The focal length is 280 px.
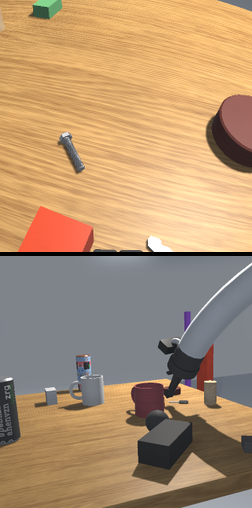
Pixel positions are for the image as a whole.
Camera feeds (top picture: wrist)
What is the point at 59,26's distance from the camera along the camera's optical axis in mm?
281

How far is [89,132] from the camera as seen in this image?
0.646ft

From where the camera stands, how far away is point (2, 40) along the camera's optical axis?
262 millimetres

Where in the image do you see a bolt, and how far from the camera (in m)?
[72,150], 0.180 m

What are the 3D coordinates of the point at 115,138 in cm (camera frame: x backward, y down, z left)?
(-19.6, 0.9, 0.8)

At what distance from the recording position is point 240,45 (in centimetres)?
29.4

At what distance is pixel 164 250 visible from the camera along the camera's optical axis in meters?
0.15

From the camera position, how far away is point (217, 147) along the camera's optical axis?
7.84 inches

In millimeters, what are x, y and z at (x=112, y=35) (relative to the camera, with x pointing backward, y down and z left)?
(-276, -94, 14)

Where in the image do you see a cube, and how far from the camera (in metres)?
(56, 245), 0.119 metres

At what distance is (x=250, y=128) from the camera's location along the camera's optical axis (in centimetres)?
18.7

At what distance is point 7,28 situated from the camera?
10.87 inches
